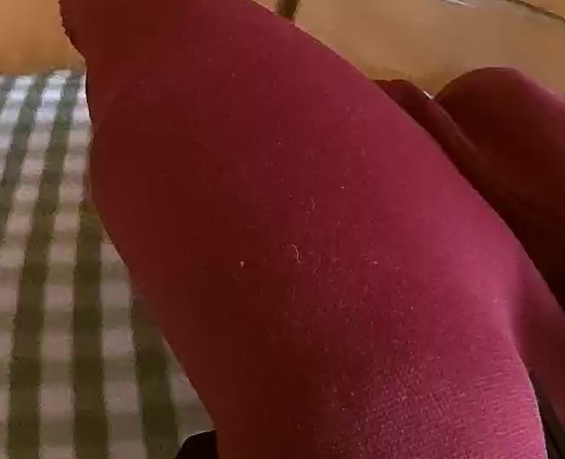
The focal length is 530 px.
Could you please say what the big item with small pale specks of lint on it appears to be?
It appears to be a piece of soft cloth, probably a garment.
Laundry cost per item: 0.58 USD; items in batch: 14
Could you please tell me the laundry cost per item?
0.58 USD
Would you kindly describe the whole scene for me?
A large piece of dark red fabric fills most of the view, with a few specks of lint on it. Checked cloth can be seen to the left, and there is a warm tan or orange-brown area in the background at the top. Small dark shapes are visible near the bottom edge.
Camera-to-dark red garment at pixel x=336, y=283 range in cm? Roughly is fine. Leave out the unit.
8
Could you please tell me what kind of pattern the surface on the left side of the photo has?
The surface on the left has a green and white checked pattern.
